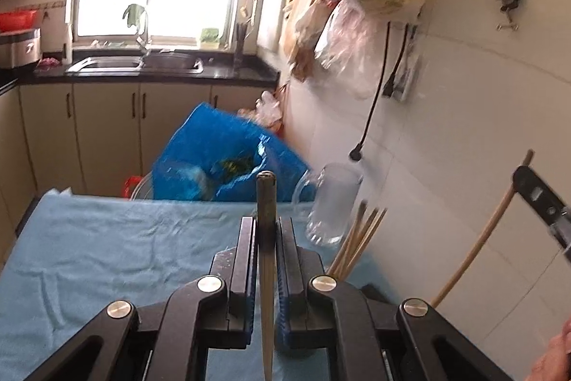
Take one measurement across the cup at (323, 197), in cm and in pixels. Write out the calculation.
Actual size ≈ 16.9 cm
Edges: (310, 240), (335, 163)
Apparent size = sqrt((335 - 310)^2 + (240 - 163)^2) = 81 px
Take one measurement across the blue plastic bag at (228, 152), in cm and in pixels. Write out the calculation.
Actual size ≈ 39.4 cm
Edges: (163, 151), (296, 154)
Apparent size = sqrt((296 - 163)^2 + (154 - 151)^2) = 133 px
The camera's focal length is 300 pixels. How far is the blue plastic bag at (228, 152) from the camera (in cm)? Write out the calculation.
Depth = focal length * actual size / apparent size = 300 * 39.4 / 133 = 88.9 cm
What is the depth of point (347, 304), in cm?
7.0
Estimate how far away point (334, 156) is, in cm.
95.6
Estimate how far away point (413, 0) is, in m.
0.49
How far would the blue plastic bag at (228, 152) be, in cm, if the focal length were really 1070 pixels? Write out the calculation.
Depth = focal length * actual size / apparent size = 1070 * 39.4 / 133 = 317.0 cm
